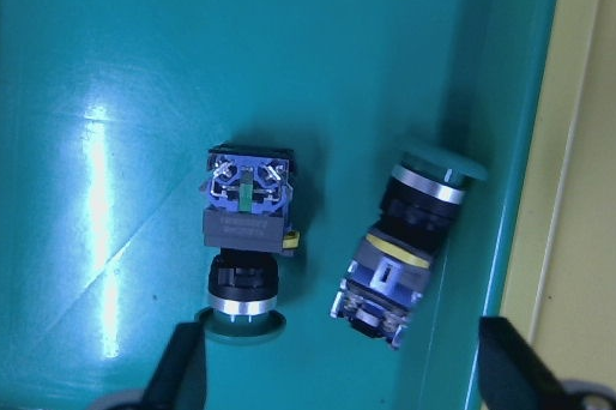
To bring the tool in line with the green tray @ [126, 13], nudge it left.
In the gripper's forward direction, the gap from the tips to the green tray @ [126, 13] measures 9.2 cm.
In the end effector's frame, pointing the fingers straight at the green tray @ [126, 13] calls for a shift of 8.6 cm left and 10.3 cm up.
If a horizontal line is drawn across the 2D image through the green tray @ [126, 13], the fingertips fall below it.
